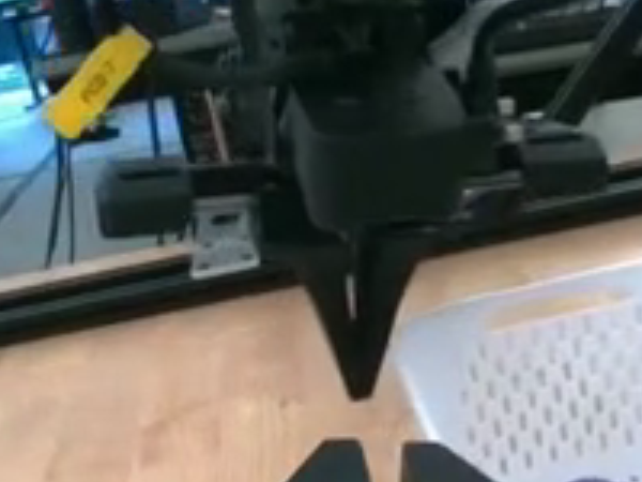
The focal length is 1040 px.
> Who is nearer to the camera, the surface at (210,184) or the surface at (556,345)?
The surface at (210,184).
> depth from camera for the surface at (377,165)
A rough figure will do.
315 mm.
> checking depth order, the surface at (390,303) or the surface at (361,126) nearer the camera?
The surface at (361,126).
> Between the surface at (210,184) and the surface at (271,236), what's the distance? A rough figure will do.
28 mm.
> What is the Euclidean distance between the surface at (390,303) and the surface at (377,165)? A rough figure will do.
84 mm.
